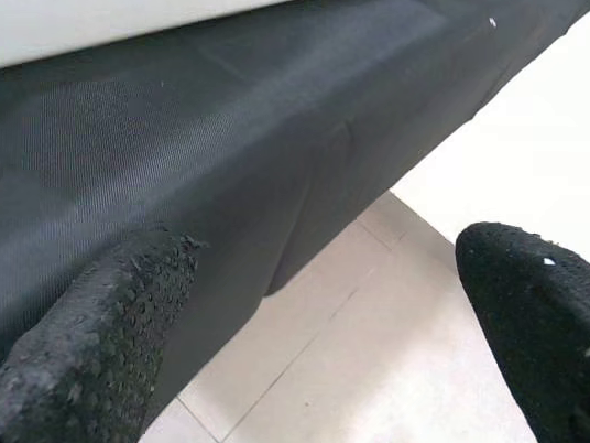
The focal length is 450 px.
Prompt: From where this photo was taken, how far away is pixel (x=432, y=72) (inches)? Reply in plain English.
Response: Pixel (x=432, y=72) sits about 9.7 in away.

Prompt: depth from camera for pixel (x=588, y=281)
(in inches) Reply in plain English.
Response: Roughly 2.8 in.

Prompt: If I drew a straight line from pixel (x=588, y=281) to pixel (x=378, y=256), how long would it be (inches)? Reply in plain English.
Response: Best guess: 35.7 in.

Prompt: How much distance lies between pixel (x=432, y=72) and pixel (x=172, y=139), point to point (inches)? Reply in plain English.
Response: Looks like 6.4 in.

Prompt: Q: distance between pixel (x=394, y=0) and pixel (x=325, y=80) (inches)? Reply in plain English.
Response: Straight line: 3.9 in.

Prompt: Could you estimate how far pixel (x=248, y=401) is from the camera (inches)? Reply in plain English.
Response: 29.7 in or so.

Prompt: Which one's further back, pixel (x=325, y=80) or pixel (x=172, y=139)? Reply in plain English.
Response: Probably pixel (x=325, y=80).

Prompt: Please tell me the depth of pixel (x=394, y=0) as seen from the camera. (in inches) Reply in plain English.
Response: It's 9.9 in away.

